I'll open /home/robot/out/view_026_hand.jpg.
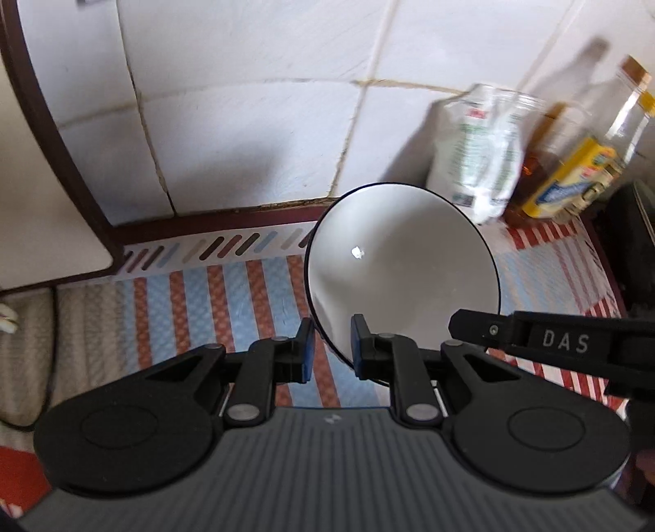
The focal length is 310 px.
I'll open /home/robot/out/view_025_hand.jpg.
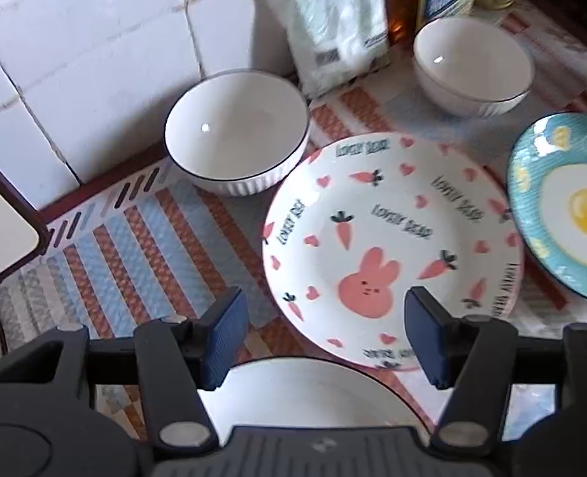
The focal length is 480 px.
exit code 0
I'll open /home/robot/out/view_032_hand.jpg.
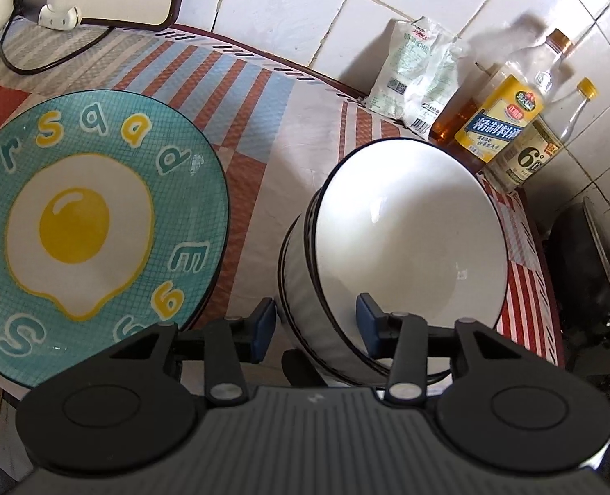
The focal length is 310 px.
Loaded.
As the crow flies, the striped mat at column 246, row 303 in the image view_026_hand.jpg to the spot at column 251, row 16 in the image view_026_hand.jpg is 20 cm.
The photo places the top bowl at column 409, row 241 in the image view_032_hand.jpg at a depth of 17 cm.
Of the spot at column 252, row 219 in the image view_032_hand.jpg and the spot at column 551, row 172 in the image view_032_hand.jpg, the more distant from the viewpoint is the spot at column 551, row 172 in the image view_032_hand.jpg.
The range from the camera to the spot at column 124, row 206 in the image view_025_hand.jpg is 41 cm.
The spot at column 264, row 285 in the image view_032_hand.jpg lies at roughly 20 cm from the camera.
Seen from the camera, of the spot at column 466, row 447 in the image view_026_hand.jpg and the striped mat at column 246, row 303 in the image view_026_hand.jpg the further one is the striped mat at column 246, row 303 in the image view_026_hand.jpg.
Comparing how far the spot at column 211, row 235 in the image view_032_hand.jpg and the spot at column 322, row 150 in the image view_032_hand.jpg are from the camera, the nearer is the spot at column 211, row 235 in the image view_032_hand.jpg.
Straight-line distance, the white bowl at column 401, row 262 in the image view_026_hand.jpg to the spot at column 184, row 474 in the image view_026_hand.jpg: 15 cm.
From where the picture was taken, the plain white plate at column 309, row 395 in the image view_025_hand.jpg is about 31 cm away.
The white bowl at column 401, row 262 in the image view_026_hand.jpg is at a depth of 17 cm.
